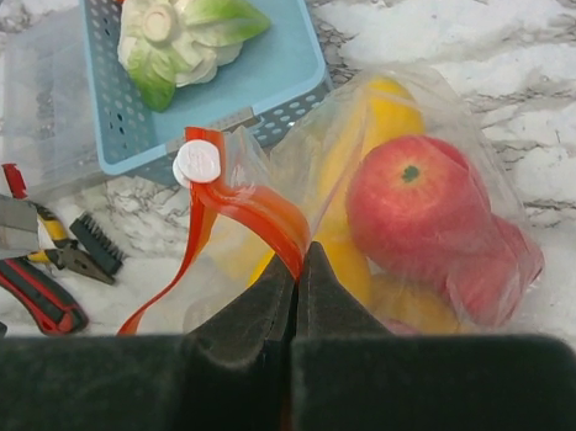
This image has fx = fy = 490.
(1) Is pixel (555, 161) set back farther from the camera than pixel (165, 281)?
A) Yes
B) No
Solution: B
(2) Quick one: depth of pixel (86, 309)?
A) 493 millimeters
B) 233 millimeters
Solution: A
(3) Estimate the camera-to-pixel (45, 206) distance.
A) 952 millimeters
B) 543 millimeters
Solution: B
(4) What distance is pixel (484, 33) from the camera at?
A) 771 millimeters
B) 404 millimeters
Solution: B
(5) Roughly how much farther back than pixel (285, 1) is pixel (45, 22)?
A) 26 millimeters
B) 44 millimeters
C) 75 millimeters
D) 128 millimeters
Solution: C
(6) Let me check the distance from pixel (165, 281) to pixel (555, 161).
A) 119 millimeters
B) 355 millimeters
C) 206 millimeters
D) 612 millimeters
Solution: B
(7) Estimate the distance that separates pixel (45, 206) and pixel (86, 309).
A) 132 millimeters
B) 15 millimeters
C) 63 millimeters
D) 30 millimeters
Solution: A
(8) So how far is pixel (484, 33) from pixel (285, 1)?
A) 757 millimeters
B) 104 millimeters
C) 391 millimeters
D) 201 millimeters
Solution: D
